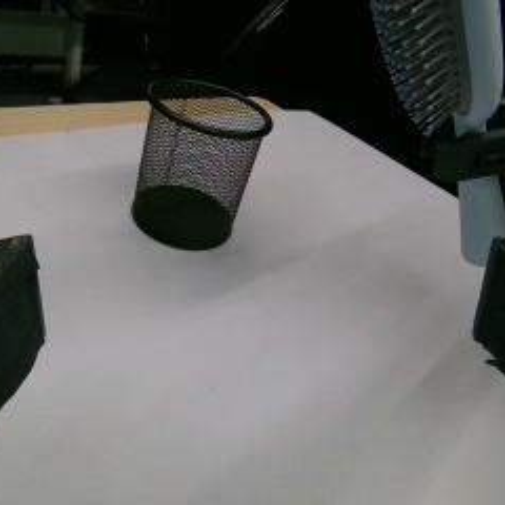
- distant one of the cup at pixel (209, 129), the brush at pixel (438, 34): the cup
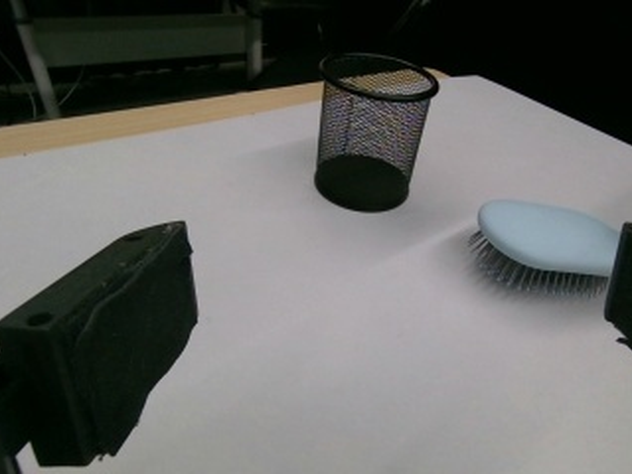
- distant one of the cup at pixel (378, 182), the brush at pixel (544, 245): the cup
